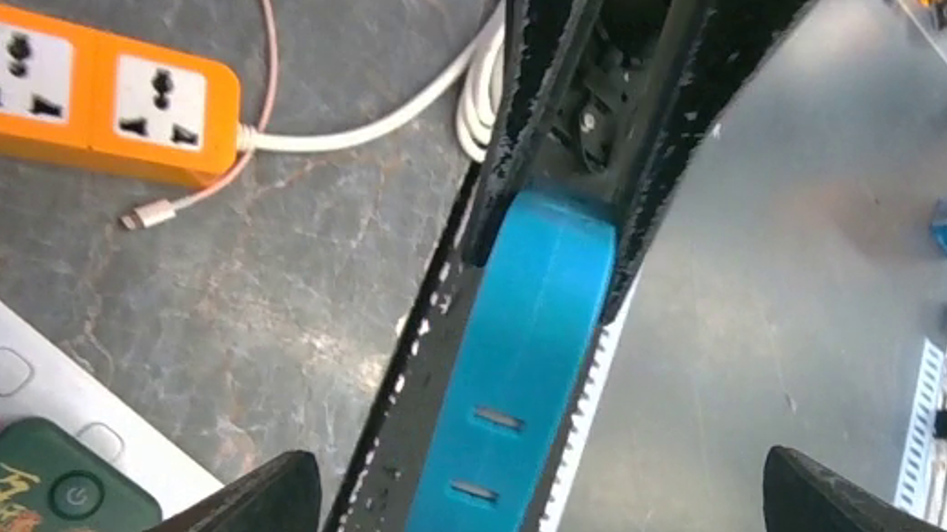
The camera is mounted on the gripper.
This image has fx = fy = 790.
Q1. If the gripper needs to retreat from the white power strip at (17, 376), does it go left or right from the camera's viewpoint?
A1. right

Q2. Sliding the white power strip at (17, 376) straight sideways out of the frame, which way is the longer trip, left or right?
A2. right

